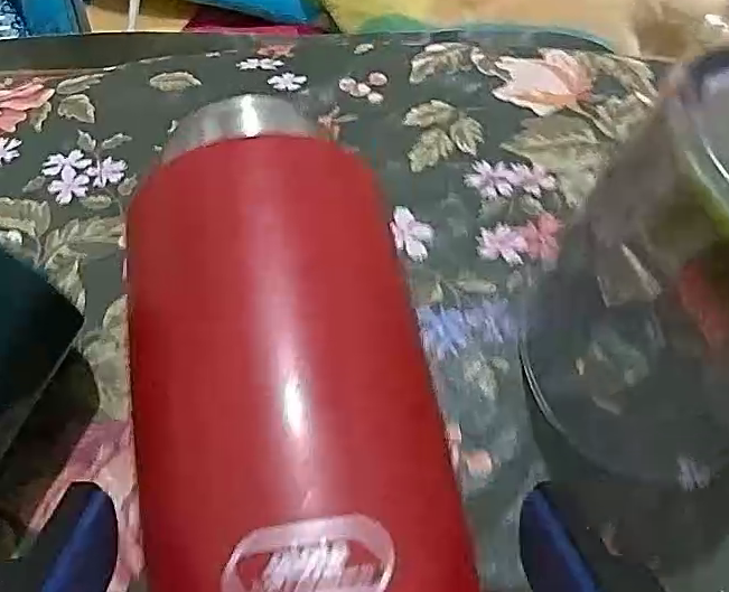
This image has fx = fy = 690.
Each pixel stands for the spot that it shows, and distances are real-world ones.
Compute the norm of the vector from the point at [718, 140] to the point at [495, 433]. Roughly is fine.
approximately 90 millimetres
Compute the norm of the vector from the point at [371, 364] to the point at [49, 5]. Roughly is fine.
approximately 406 millimetres
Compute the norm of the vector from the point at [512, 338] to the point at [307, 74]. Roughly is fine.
approximately 116 millimetres
